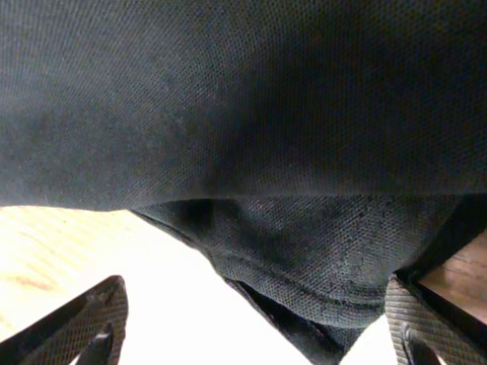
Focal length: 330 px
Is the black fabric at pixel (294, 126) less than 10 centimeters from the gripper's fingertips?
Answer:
Yes.
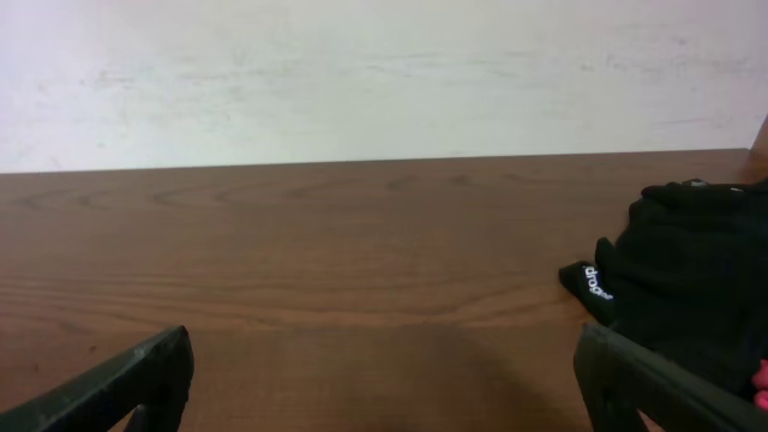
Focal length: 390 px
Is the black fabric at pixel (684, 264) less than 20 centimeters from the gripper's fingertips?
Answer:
No.
